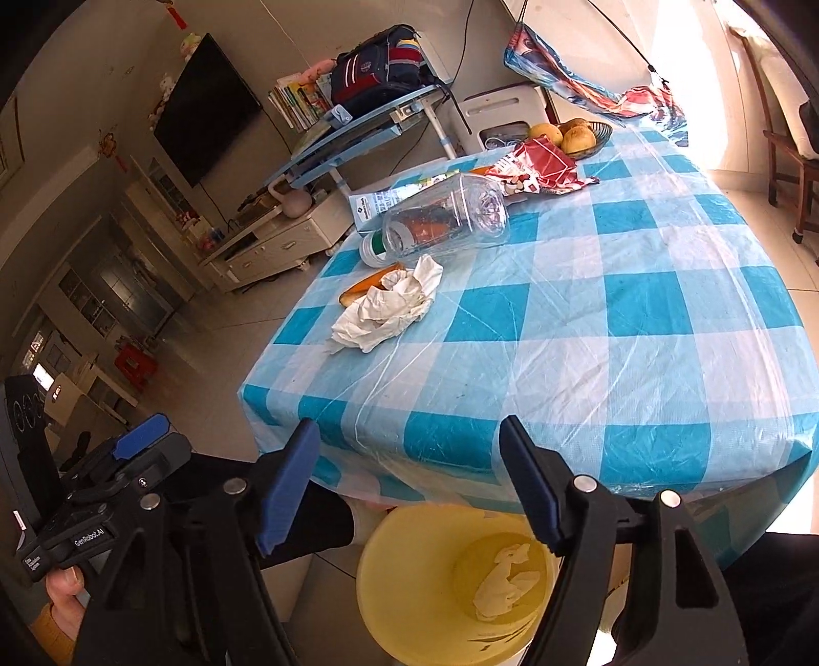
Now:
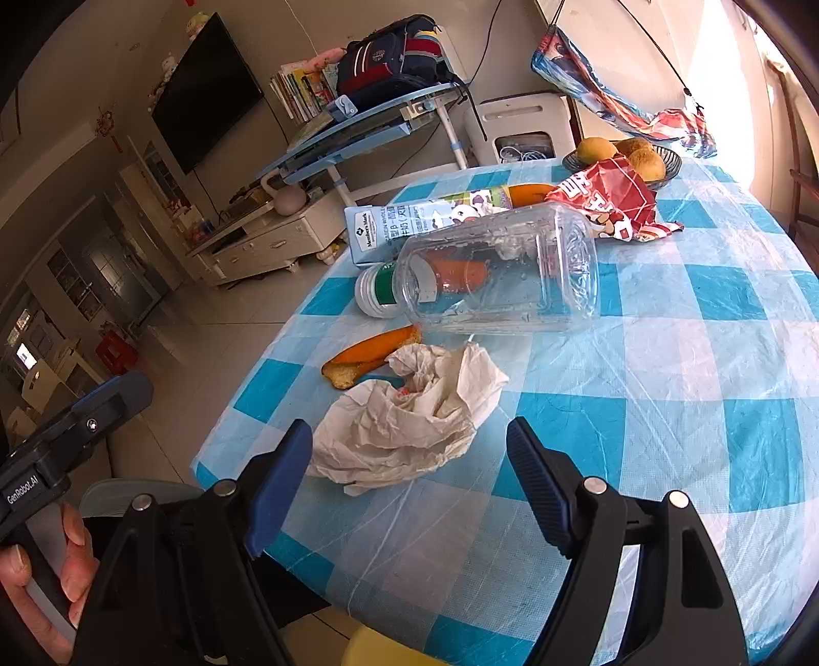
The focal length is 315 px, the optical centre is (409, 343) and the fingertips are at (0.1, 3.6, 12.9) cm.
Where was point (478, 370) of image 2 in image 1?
[425, 265]
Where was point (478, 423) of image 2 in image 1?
[427, 293]
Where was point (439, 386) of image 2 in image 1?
[407, 279]
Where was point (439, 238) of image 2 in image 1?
[403, 204]
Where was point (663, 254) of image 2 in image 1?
[577, 200]
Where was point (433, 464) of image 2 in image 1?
[406, 322]
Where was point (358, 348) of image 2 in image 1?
[363, 282]
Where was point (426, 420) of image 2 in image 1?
[399, 294]
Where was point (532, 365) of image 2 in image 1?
[472, 275]
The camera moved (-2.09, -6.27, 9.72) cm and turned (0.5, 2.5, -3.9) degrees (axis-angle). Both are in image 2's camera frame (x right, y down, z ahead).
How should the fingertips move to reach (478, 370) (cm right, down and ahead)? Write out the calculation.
In image 1: (425, 265)
Lens distortion: small
Corrected for the turn = (425, 265) rotated by (-0.5, -2.5, 3.9) degrees = (416, 269)
Disparity in y = 269 - 370 = -101 px
Pixels from centre = 269 - 343 = -74 px
Depth = (focal length · move down - pixels from centre · move ahead) / disparity = (315 · (-6.27) - (-74) · 9.72) / (-101) = (-1975.05 - (-719.28)) / (-101) = -1255.77 / (-101) = 12.4 cm
Right of the camera = (x - centre x) · depth / focal length = (478 - 409) · 12.4 / 315 = 2.7 cm
Down from the camera = (y - centre y) · depth / focal length = (370 - 343) · 12.4 / 315 = 1.1 cm
From the fingertips = (right, down, depth) - fingertips = (2.7, 1.1, 12.4) - (0.1, 3.6, 12.9) = (2.6, -2.5, -0.5) cm
Between the fingers? no
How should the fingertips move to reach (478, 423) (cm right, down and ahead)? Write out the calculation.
In image 1: (427, 293)
Lens distortion: small
Corrected for the turn = (427, 293) rotated by (-0.5, -2.5, 3.9) degrees = (416, 297)
Disparity in y = 297 - 423 = -126 px
Pixels from centre = 297 - 343 = -46 px
Depth = (focal length · move down - pixels from centre · move ahead) / disparity = (315 · (-6.27) - (-46) · 9.72) / (-126) = (-1975.05 - (-447.12)) / (-126) = -1527.93 / (-126) = 12.1 cm
Right of the camera ≈ 2.8 cm
Down from the camera ≈ 3.2 cm
From the fingertips = (right, down, depth) - fingertips = (2.8, 3.2, 12.1) - (0.1, 3.6, 12.9) = (2.7, -0.4, -0.8) cm
Between the fingers? maybe
